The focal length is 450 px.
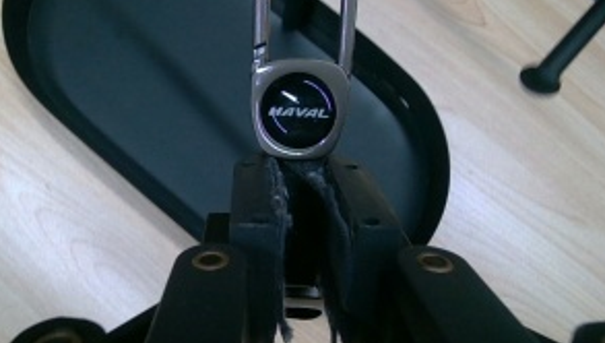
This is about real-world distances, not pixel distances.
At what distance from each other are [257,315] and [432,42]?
273mm

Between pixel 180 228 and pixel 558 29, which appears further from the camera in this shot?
pixel 558 29

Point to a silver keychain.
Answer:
[302,108]

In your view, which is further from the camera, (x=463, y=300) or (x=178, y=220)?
(x=178, y=220)

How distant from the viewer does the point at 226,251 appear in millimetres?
75

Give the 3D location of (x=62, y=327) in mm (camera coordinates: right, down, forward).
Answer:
(-33, 21, 58)

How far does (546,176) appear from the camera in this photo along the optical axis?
0.308m

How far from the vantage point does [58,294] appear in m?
0.261

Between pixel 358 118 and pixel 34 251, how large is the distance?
0.220m

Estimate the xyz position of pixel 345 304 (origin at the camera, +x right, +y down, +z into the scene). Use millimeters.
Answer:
(7, 24, 81)

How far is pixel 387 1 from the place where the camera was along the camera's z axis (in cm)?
31.0

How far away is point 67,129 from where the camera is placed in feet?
0.893

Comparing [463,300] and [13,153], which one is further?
[13,153]

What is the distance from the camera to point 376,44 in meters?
0.282

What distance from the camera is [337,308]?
0.084 meters

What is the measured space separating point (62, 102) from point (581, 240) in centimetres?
34.4

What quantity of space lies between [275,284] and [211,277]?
0.015m

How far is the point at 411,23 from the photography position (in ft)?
1.016
